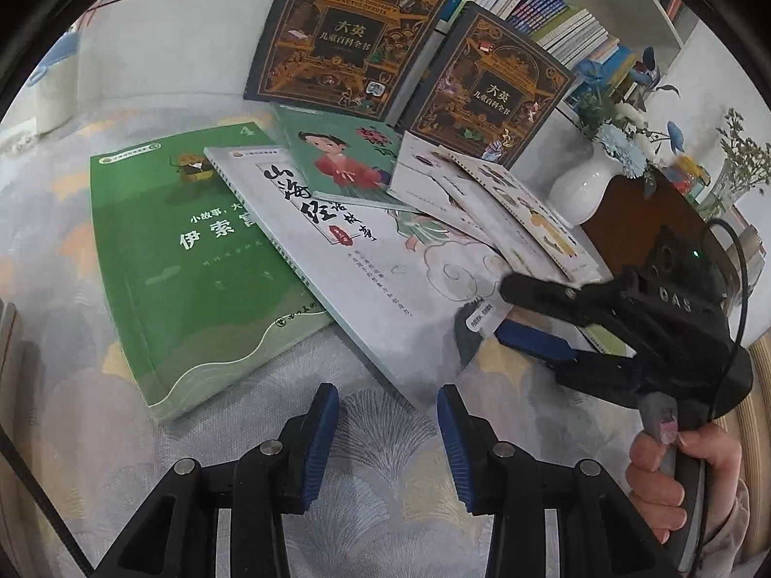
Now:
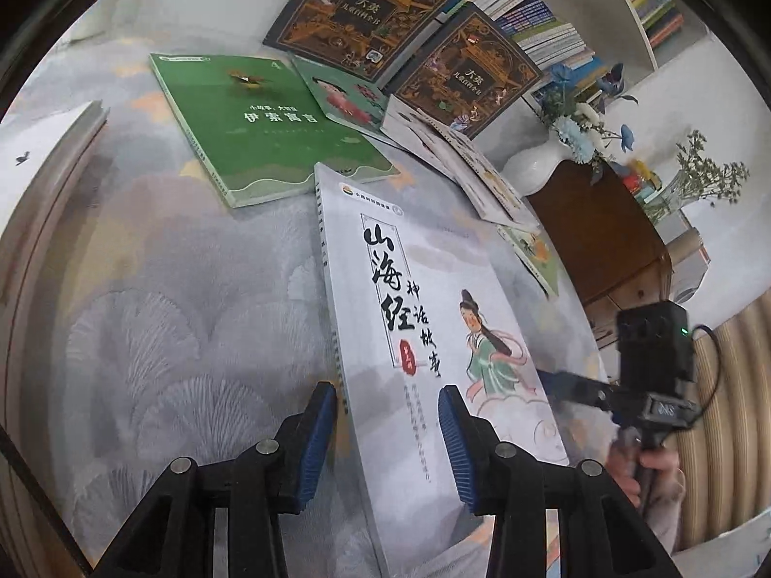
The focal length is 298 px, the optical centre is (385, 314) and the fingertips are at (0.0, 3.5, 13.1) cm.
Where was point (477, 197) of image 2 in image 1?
[524, 266]
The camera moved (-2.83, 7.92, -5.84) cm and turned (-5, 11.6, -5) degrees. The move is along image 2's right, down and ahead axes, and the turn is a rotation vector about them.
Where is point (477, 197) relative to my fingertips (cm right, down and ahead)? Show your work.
Match in image 1: (524, 266)
Lens distortion: too large to triangulate
Depth ≈ 30.2 cm
Right of the camera ≈ 10.2 cm
Down from the camera ≈ -13.0 cm
Offset = (right, down, depth) − fingertips = (10.2, -13.0, 30.2) − (0.0, 3.5, 13.1) = (10.2, -16.5, 17.1) cm
Between the fingers? no
